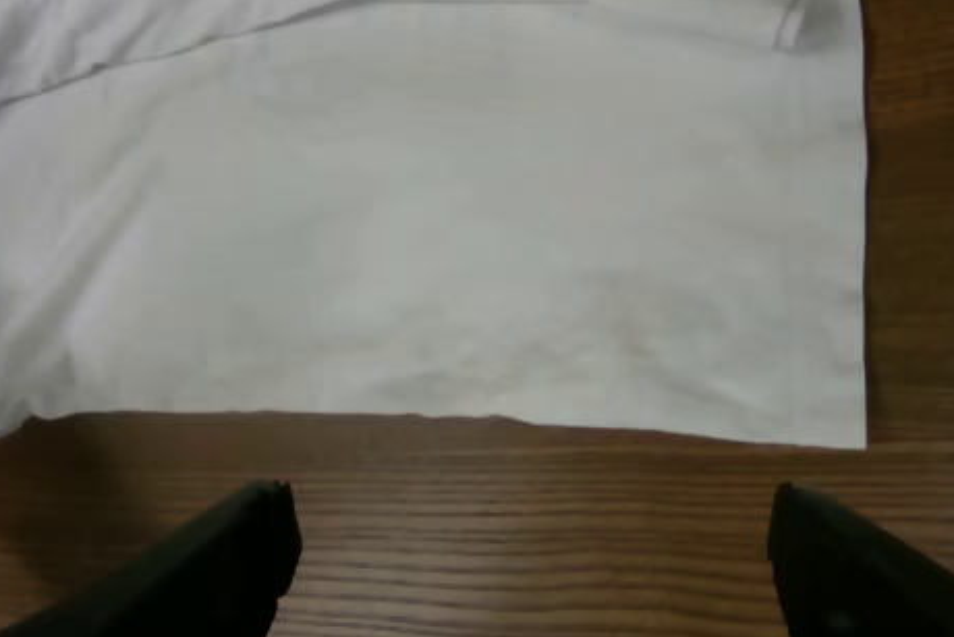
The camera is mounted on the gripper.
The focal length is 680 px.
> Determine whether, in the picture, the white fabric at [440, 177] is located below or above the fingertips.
above
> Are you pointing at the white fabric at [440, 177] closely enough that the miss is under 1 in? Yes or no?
no
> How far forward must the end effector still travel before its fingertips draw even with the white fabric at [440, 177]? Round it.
22 cm
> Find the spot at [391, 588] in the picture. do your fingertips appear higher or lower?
higher
